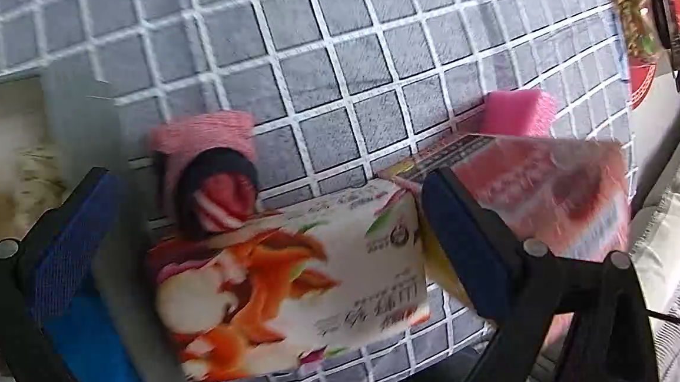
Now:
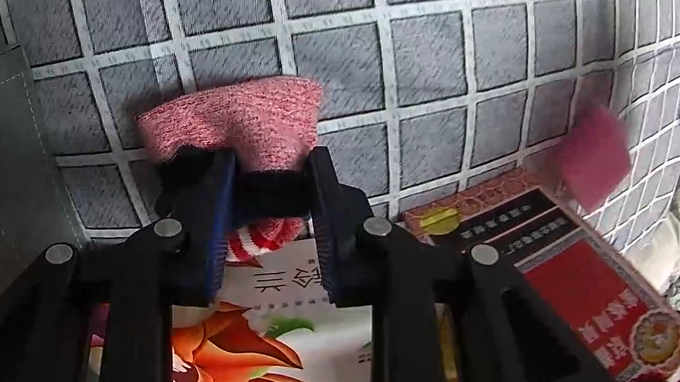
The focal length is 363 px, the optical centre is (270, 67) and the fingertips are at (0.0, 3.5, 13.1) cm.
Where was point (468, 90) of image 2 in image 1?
[393, 79]
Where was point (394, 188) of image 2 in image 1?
[363, 152]
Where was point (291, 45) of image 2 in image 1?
[280, 66]
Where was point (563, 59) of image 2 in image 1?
[461, 50]
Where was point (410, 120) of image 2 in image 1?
[359, 103]
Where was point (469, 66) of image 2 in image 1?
[390, 64]
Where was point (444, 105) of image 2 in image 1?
[379, 90]
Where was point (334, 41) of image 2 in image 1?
[303, 61]
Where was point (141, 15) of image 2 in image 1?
[191, 57]
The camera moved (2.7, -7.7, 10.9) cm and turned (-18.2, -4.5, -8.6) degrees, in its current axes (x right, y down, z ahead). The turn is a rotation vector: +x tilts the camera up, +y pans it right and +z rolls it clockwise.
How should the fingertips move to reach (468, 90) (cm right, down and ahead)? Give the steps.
Match in image 1: (393, 79)
Lens distortion: significant, but it mostly cancels in the depth
Corrected for the turn = (393, 79) rotated by (18.2, 4.5, 8.6) degrees = (436, -18)
Disparity in y = -18 - 90 = -108 px
Pixels from centre = -18 - 67 = -85 px
Depth = (focal length · move down - pixels from centre · move ahead) / disparity = (363 · (-7.7) - (-85) · 10.9) / (-108) = (-2795.1 - (-926.5)) / (-108) = -1868.6 / (-108) = 17.3 cm
Right of the camera ≈ 10.6 cm
Down from the camera ≈ 1.2 cm
From the fingertips = (right, down, depth) - fingertips = (10.6, 1.2, 17.3) - (0.0, 3.5, 13.1) = (10.6, -2.3, 4.2) cm
Between the fingers? no
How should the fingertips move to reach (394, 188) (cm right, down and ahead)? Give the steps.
Match in image 1: (363, 152)
Lens distortion: significant, but it mostly cancels in the depth
Corrected for the turn = (363, 152) rotated by (18.2, 4.5, 8.6) degrees = (386, 51)
Disparity in y = 51 - 188 = -137 px
Pixels from centre = 51 - 67 = -16 px
Depth = (focal length · move down - pixels from centre · move ahead) / disparity = (363 · (-7.7) - (-16) · 10.9) / (-137) = (-2795.1 - (-174.4)) / (-137) = -2620.7 / (-137) = 19.1 cm
Right of the camera ≈ 7.1 cm
Down from the camera ≈ 7.0 cm
From the fingertips = (right, down, depth) - fingertips = (7.1, 7.0, 19.1) - (0.0, 3.5, 13.1) = (7.1, 3.5, 6.0) cm
Between the fingers? no
